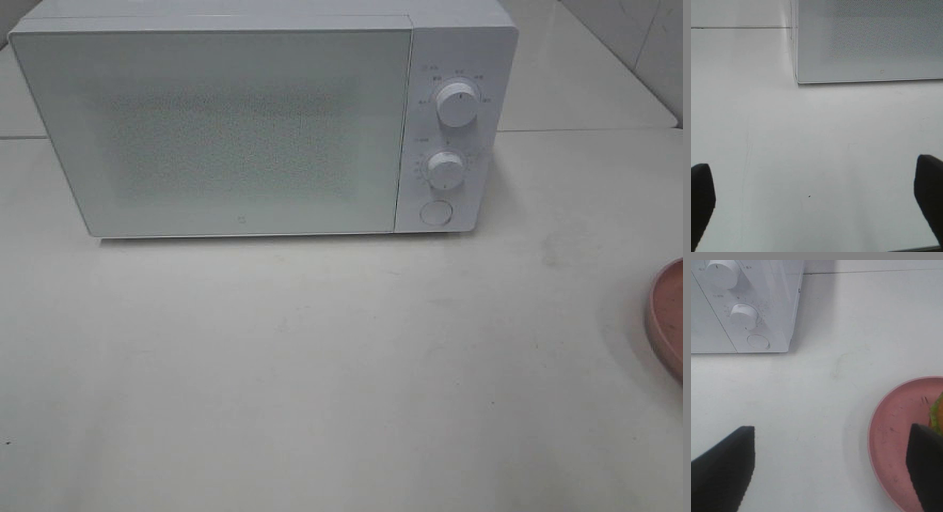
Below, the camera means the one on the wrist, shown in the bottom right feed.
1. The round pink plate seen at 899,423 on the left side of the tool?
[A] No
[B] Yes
[A]
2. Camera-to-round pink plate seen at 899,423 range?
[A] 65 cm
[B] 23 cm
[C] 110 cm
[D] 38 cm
[D]
